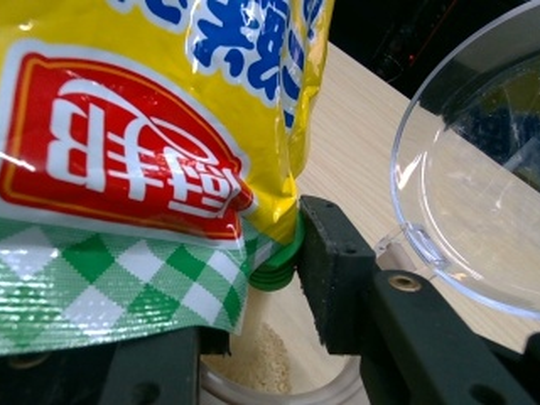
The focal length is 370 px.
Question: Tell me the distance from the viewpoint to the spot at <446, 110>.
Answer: 12.3 cm, roughly.

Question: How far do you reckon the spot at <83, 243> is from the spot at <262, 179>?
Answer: 3.9 cm or so.

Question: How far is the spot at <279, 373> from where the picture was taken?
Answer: About 18.6 cm.

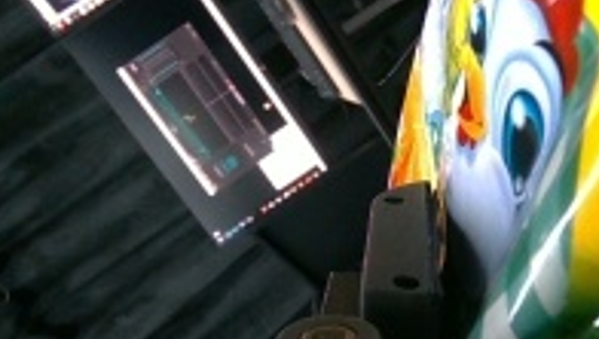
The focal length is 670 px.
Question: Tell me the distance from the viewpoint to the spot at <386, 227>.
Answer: 11.3 cm, roughly.

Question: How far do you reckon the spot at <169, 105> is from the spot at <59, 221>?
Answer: 73.5 cm or so.

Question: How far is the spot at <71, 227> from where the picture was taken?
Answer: About 228.1 cm.

